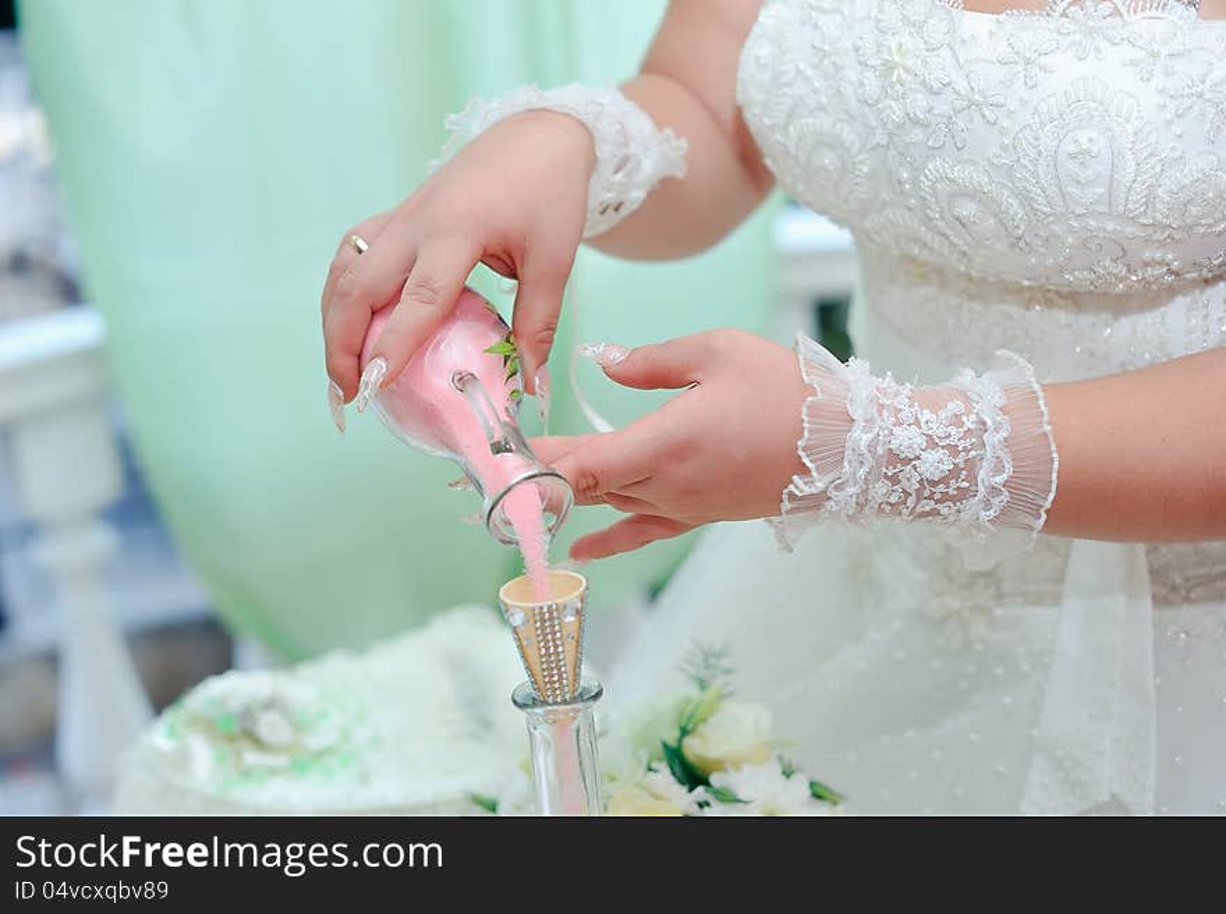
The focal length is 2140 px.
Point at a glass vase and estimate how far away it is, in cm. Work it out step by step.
Pixel: (563, 750)
Edge pixels: (556, 704), (573, 814)
Apparent size = √((573 − 556)² + (814 − 704)²) = 111 px
Actual size ≈ 4.9 cm
Distance from the camera = focal length × actual size / apparent size = 2140 × 4.9 / 111 = 94.5 cm
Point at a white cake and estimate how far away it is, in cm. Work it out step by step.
Pixel: (343, 732)
Edge pixels: (120, 776), (521, 679)
Apparent size = √((521 − 120)² + (776 − 679)²) = 413 px
Actual size ≈ 26.5 cm
Distance from the camera = focal length × actual size / apparent size = 2140 × 26.5 / 413 = 137.3 cm
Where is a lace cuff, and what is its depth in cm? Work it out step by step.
Pixel: (925, 453)
Edge pixels: (800, 442), (1056, 467)
Apparent size = √((1056 − 800)² + (467 − 442)²) = 257 px
Actual size ≈ 12.2 cm
Distance from the camera = focal length × actual size / apparent size = 2140 × 12.2 / 257 = 101.6 cm
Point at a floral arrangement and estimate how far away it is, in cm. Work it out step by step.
Pixel: (694, 757)
Edge pixels: (479, 801), (833, 790)
Apparent size = √((833 − 479)² + (801 − 790)²) = 354 px
Actual size ≈ 18.7 cm
Distance from the camera = focal length × actual size / apparent size = 2140 × 18.7 / 354 = 113.0 cm
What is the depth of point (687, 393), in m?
0.979
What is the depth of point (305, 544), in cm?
167.6
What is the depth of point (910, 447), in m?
1.006
